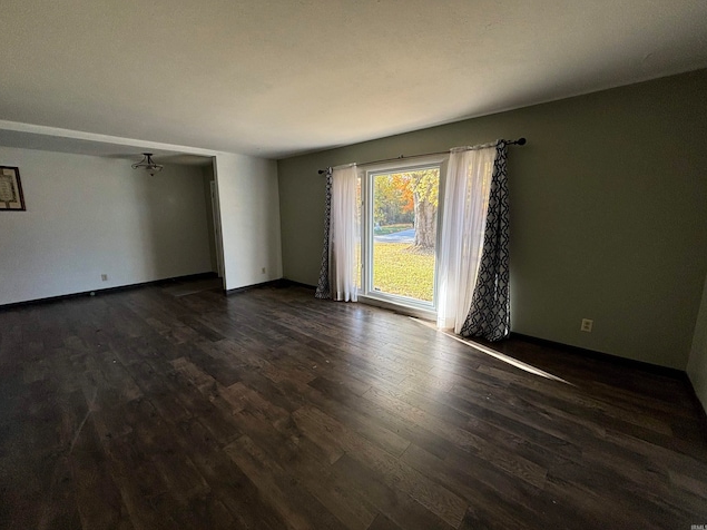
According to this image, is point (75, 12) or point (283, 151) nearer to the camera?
point (75, 12)

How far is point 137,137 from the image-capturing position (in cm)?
347

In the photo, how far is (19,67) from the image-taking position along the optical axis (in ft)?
5.83

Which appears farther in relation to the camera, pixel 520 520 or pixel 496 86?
pixel 496 86

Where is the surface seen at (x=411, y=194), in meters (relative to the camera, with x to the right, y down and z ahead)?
(0.76, -0.94, 3.58)

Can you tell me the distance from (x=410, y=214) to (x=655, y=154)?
2.19 m

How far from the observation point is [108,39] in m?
1.52

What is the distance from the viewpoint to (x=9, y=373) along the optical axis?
2281 millimetres

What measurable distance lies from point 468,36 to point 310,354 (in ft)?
8.67

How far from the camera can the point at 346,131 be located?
3.35 m

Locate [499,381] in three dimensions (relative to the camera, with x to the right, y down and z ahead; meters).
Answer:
(1.17, 0.94, 2.18)

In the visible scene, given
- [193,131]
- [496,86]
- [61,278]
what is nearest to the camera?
[496,86]

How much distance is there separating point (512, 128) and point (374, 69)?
64.3 inches

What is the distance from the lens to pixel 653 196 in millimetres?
2142

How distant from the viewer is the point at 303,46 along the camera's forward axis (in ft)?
5.27

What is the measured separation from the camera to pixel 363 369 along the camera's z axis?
237 cm

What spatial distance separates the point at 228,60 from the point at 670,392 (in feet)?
12.8

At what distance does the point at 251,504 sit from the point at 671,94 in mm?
3779

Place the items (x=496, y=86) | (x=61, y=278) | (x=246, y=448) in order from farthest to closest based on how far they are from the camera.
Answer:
(x=61, y=278)
(x=496, y=86)
(x=246, y=448)

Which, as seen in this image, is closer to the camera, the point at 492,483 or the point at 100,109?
the point at 492,483

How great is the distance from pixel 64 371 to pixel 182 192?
4.02 metres

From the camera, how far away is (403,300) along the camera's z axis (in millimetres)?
3814

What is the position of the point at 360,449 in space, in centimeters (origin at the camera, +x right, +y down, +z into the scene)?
(4, 106, 155)
